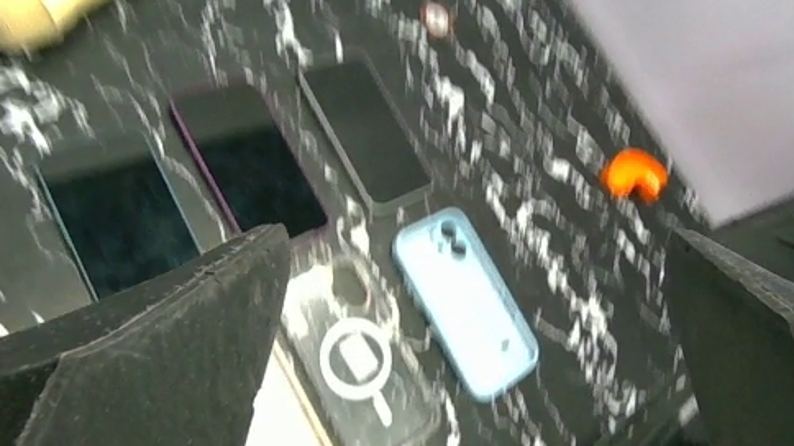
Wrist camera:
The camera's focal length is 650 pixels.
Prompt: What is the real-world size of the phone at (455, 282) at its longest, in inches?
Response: Around 6 inches long.

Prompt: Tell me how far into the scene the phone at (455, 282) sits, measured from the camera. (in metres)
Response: That's 0.56 metres.

